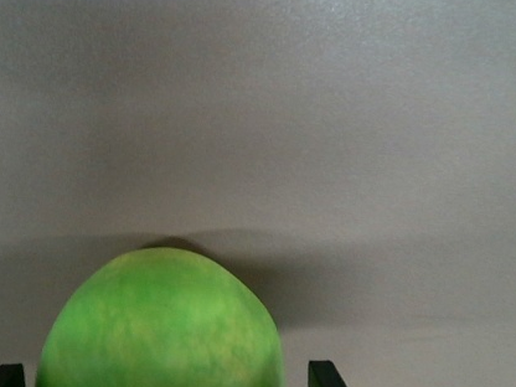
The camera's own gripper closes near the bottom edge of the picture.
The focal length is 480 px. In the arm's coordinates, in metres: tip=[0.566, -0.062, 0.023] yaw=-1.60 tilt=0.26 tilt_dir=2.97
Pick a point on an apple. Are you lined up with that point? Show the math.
Apple: pixel (161, 375)
Where the gripper would land: (167, 371)
Error right in the image ≈ 0.002 m
Error up in the image ≈ 0.027 m
Image right, in the arm's axes = (cos(yaw), sin(yaw)) = (cos(-1.60), sin(-1.60)) = (-0.029, -1.000)
Image up, in the arm's axes = (-sin(yaw), cos(yaw)) = (1.000, -0.029)
Move = error right × image right + error up × image up = 0.002 × (-0.029, -1.000) + 0.027 × (1.000, -0.029) = (0.027, -0.003) m
Goal = tip + move = (0.566, -0.062) + (0.027, -0.003) = (0.593, -0.065) m
Length of the move = √(0.027² + (-0.003)²) = 0.027 m
Lined up (within 0.02 m)? 0.027 ≥ 0.02, so no
